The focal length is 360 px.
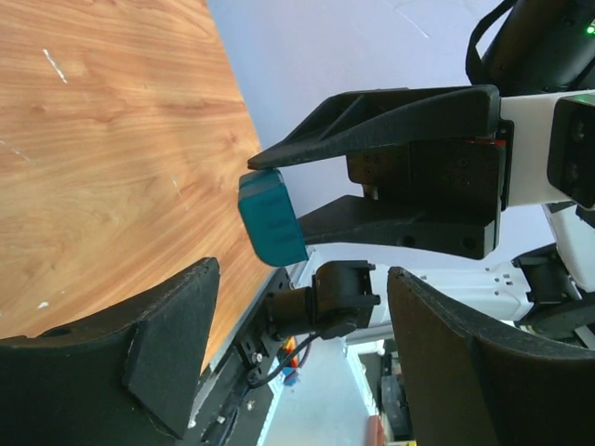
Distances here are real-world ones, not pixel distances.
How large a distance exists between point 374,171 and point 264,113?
0.551 m

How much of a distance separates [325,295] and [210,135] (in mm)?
264

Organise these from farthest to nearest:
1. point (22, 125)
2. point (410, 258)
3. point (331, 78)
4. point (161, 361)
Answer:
point (410, 258) > point (331, 78) > point (22, 125) > point (161, 361)

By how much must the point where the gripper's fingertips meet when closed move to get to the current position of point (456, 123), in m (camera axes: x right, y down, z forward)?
(0.072, -0.067, 0.020)

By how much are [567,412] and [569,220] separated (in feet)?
1.149

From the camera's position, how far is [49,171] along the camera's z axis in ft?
0.836

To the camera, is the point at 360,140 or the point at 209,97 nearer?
the point at 360,140

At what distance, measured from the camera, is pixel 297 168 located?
0.759 meters

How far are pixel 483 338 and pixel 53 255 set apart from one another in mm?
265

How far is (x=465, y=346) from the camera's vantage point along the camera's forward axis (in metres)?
0.076

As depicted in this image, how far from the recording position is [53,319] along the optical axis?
231mm

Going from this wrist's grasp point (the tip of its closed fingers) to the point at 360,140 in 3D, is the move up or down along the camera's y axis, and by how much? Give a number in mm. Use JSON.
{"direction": "up", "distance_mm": 61}

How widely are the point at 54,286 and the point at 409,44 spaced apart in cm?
64.8

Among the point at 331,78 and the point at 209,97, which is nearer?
the point at 209,97

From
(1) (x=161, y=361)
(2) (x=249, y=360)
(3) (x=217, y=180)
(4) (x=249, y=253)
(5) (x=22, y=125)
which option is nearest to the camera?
(1) (x=161, y=361)

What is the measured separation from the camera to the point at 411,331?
4.51 inches

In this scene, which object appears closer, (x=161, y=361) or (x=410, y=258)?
(x=161, y=361)

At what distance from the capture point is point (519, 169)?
186mm

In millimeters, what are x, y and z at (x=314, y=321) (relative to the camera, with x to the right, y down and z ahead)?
(14, 119, 458)

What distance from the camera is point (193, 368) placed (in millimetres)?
121

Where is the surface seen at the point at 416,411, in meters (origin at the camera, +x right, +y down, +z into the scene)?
(0.034, 0.056, 0.108)

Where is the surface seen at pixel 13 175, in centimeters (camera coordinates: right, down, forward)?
(-18.7, -3.3, 23.1)

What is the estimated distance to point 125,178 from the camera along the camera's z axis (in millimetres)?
323

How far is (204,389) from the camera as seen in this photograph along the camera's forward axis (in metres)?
0.347

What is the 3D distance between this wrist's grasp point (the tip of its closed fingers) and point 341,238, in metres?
0.062

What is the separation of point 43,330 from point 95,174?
12.8 centimetres

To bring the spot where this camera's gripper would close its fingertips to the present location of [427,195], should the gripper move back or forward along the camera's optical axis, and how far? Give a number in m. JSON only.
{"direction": "forward", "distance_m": 0.064}
